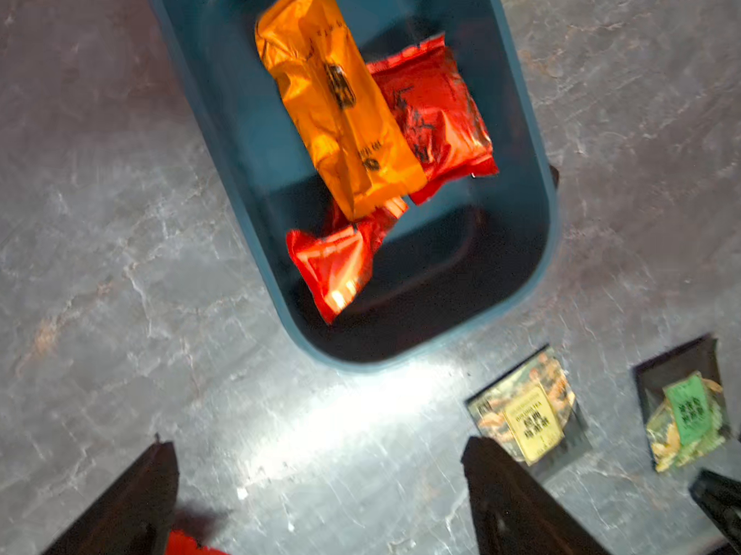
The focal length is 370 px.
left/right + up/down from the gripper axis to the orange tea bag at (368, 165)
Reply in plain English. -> The alignment correction needed for the orange tea bag at (368, 165) in the end effector's frame is 2.7 cm right and 3.0 cm up.
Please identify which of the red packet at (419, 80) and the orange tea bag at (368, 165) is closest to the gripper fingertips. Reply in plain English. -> Out of the red packet at (419, 80) and the orange tea bag at (368, 165), the TCP is closer to the orange tea bag.
